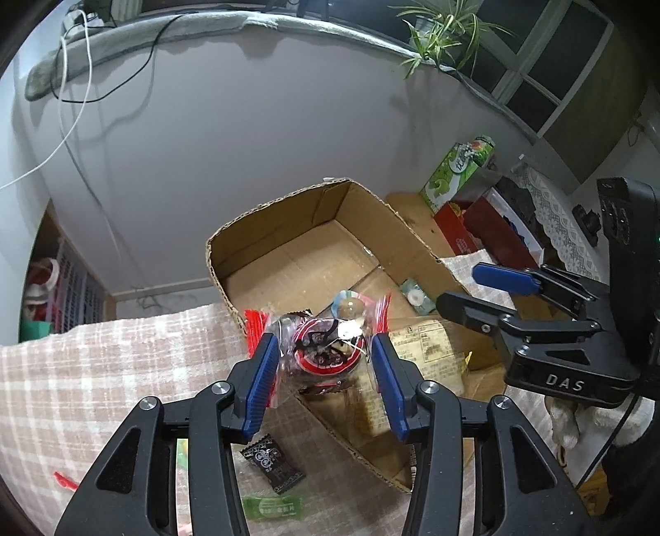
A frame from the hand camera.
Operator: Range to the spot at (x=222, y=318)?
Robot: 20.2 cm
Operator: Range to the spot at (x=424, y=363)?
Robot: 18.9 cm
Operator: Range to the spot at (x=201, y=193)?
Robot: 52.0 cm
